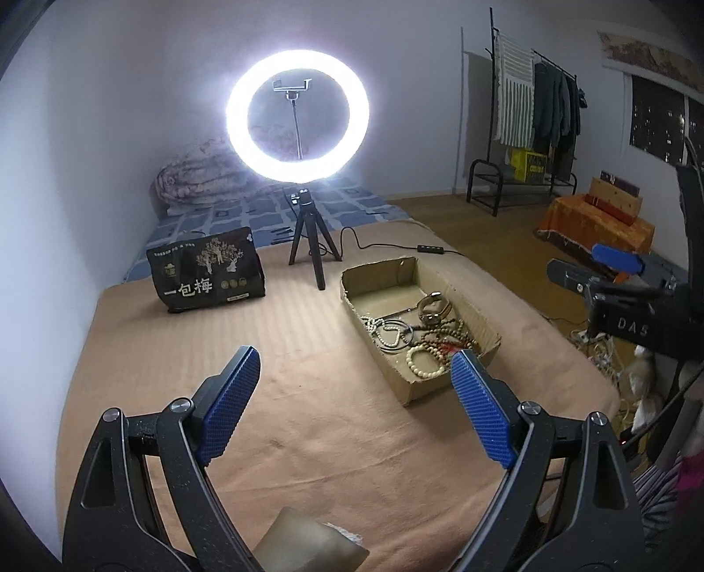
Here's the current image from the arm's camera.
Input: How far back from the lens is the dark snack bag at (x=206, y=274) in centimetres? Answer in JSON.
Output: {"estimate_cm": 48.4}
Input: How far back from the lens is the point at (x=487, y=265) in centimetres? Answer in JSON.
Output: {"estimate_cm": 125.3}
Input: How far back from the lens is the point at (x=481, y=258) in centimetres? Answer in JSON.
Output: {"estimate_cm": 131.4}
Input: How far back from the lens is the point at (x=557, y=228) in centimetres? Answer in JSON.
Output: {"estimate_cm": 135.3}
